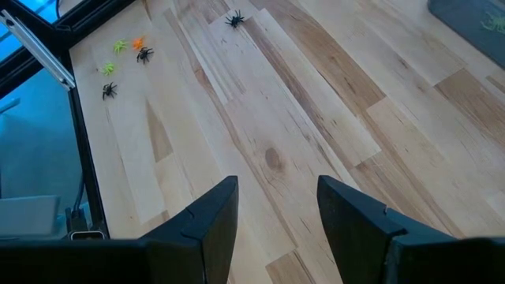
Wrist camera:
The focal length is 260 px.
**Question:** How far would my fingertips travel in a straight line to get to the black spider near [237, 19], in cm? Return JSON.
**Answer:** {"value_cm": 37.3}

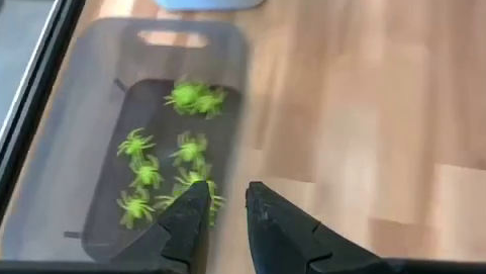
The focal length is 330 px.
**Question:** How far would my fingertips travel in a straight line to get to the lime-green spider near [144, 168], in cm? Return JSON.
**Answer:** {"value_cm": 19.5}

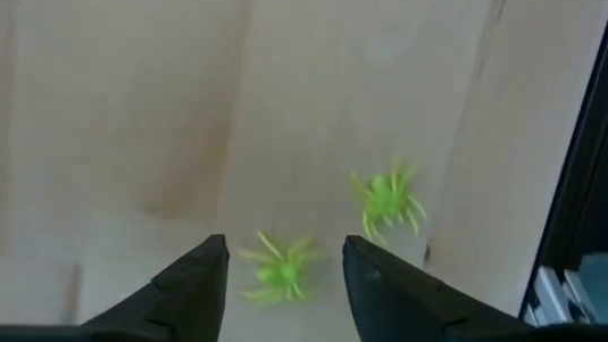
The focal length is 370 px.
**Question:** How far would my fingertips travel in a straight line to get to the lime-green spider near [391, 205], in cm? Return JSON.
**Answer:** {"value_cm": 6.7}

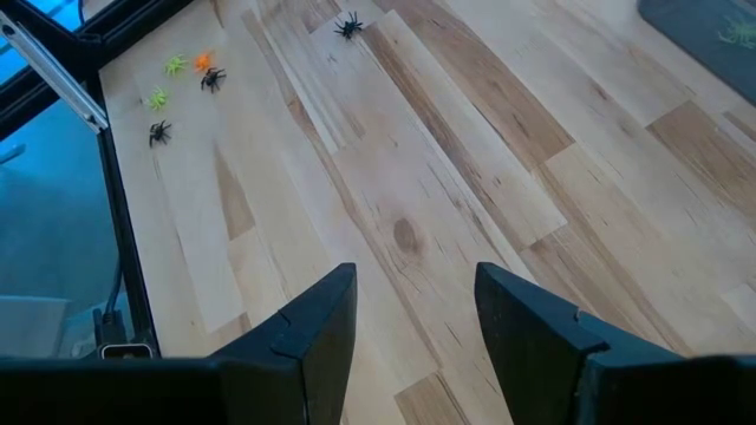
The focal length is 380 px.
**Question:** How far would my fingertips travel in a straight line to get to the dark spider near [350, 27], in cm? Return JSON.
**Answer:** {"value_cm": 37.2}

